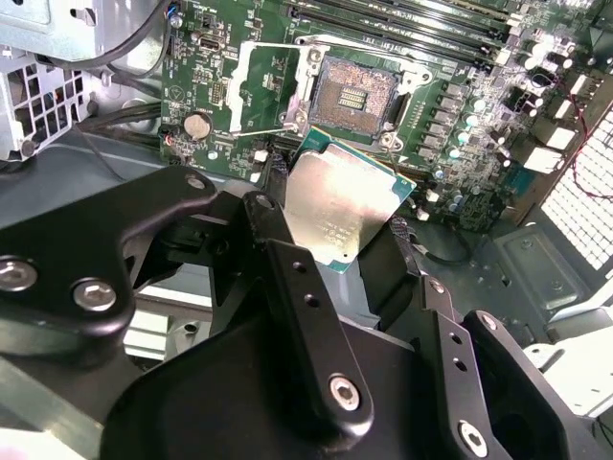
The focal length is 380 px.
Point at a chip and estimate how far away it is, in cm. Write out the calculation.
Location: (351, 195)
Opposite edges: (287, 176), (380, 229)
Span in the image = sqrt((380 - 287)**2 + (229 - 176)**2) = 107 px
Physical span ~ 4.2 cm
Depth = focal length * physical span / span in the image = 380 * 4.2 / 107 = 14.9 cm
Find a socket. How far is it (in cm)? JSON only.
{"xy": [356, 91], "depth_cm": 28.3}
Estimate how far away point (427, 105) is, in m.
0.290
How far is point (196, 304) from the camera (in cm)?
20.9
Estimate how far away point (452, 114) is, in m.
0.293
